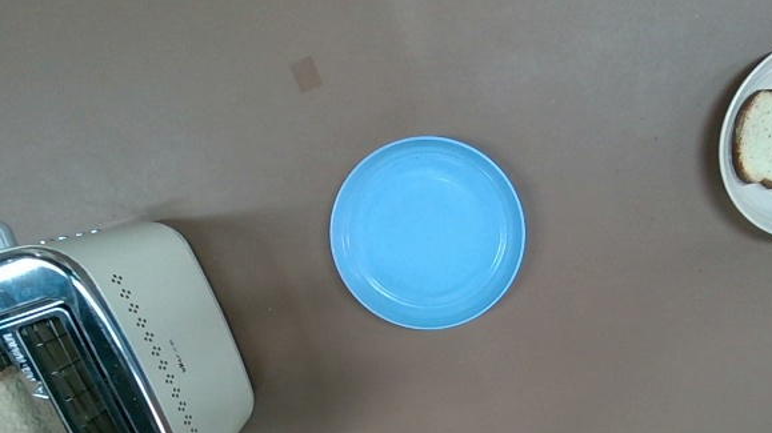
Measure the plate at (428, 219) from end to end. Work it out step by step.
True size ~ 19.9 cm
Edges: (331, 232), (524, 232)
Size in pixels = 524 - 331 = 193 px
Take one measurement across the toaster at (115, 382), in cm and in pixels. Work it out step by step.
True size ~ 19.0 cm
Edges: (32, 391), (244, 369)
Size in pixels = sqrt((244 - 32)**2 + (391 - 369)**2) = 213 px
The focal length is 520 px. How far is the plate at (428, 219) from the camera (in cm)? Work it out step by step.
Depth = focal length * true size / size in pixels = 520 * 19.9 / 193 = 53.6 cm
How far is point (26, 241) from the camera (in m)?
0.555
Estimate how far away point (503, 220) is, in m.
0.534
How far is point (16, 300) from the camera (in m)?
0.379
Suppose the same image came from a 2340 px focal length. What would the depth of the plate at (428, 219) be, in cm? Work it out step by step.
Depth = focal length * true size / size in pixels = 2340 * 19.9 / 193 = 241.3 cm
